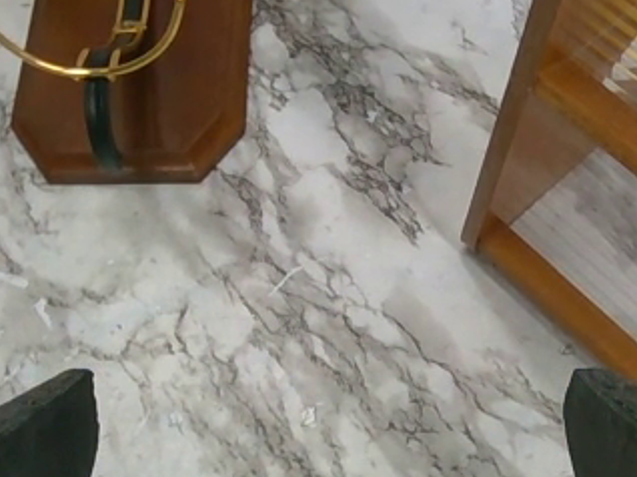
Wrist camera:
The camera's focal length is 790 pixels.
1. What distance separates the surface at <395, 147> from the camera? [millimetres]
Somewhere near 482 millimetres.
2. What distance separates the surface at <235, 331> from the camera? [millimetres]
Somewhere near 429 millimetres.
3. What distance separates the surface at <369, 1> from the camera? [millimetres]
Somewhere near 536 millimetres.
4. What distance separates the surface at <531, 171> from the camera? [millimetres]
Somewhere near 399 millimetres.
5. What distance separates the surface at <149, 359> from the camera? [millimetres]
Somewhere near 423 millimetres.
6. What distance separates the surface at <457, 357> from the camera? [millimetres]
Somewhere near 420 millimetres.
